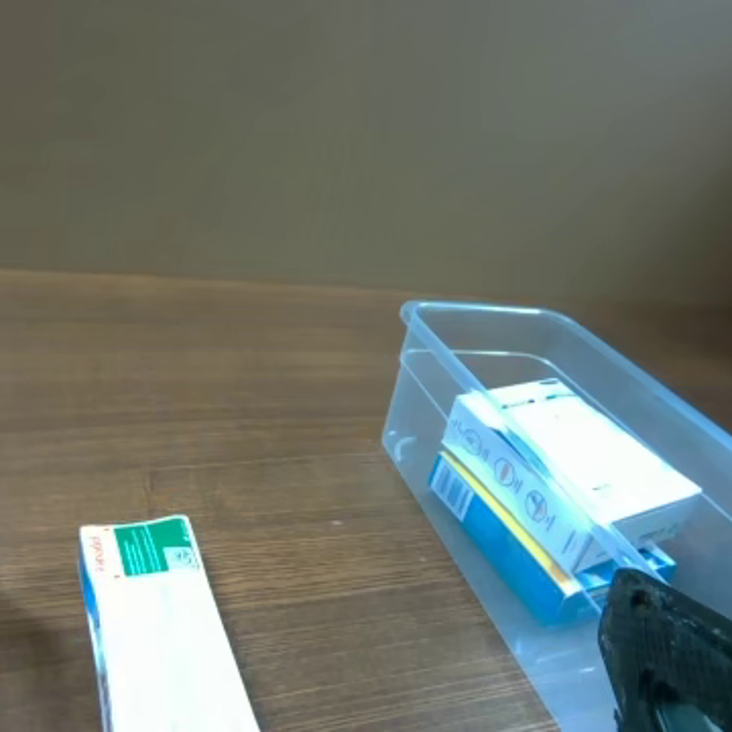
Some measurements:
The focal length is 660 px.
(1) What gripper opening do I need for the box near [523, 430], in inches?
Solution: Around 4.7 in.
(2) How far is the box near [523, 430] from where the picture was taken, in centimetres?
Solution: Around 32.2 cm.
